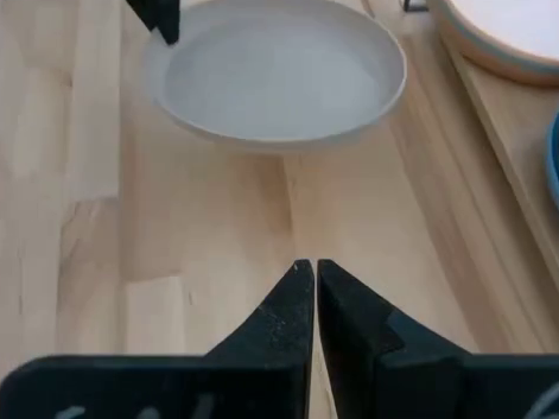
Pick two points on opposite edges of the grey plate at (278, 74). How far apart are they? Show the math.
Real size ≈ 18.8 cm
Opposite edges: (145, 71), (406, 71)
Size in the image = 406 − 145 = 261 px
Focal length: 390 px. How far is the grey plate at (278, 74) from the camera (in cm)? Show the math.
Distance = focal length × real size / size in the image = 390 × 18.8 / 261 = 28.1 cm
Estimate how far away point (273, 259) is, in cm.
29.9
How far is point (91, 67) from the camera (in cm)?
38.0
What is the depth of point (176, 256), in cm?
29.6
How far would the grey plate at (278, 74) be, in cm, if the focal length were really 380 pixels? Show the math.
Distance = focal length × real size / size in the image = 380 × 18.8 / 261 = 27.4 cm
